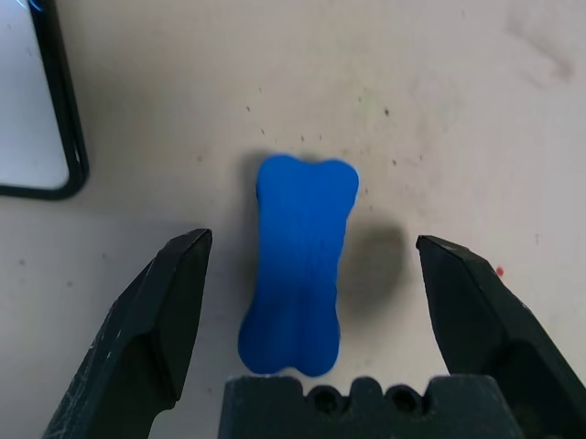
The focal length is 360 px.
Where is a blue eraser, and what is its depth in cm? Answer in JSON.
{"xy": [289, 329], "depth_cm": 13.0}
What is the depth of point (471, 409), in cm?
6.0
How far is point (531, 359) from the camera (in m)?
0.073
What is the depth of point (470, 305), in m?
0.091
